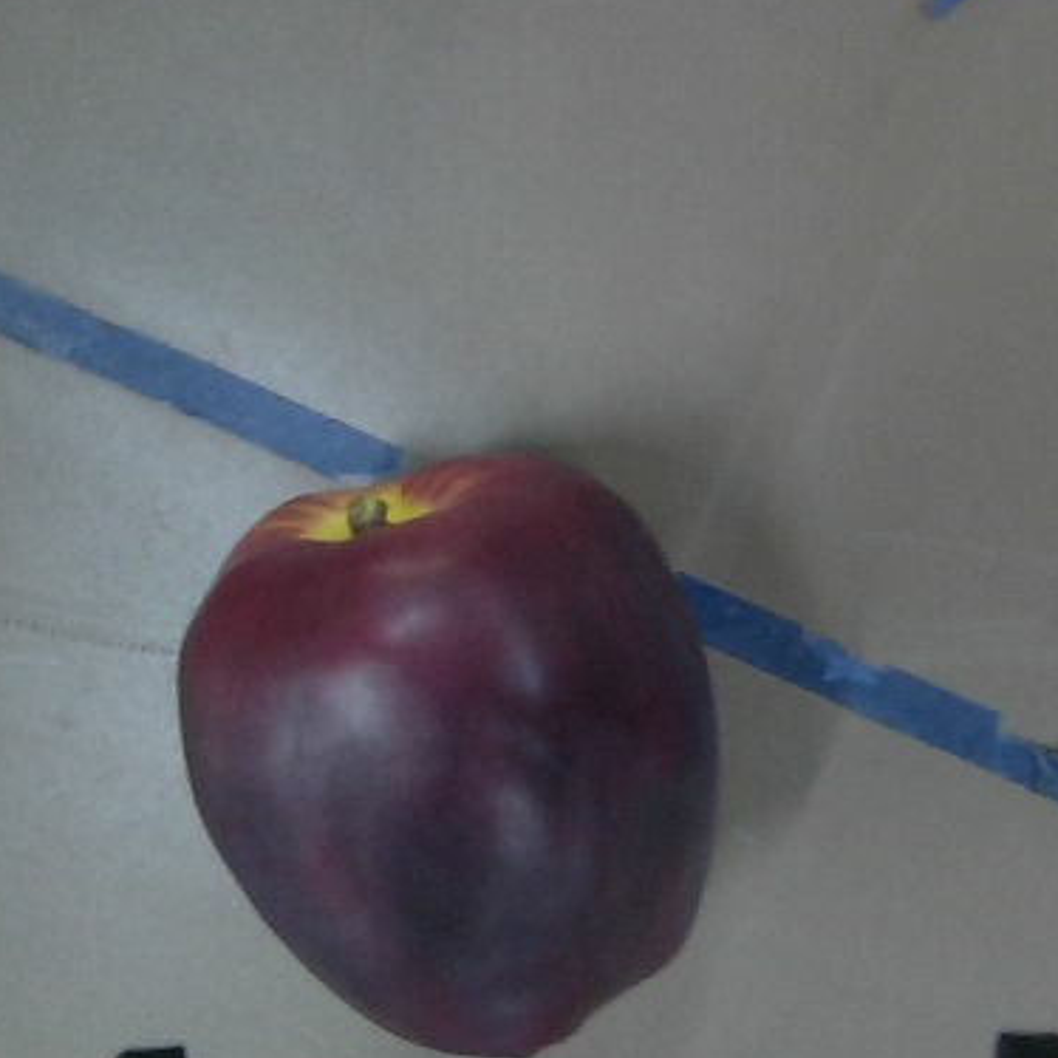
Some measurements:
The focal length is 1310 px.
What gripper opening do I need for the dark apple seen at (x=445, y=702)? -> My estimate is 0.070m.
From the camera, how far is the dark apple seen at (x=445, y=702)? -> I'd say 0.160m.
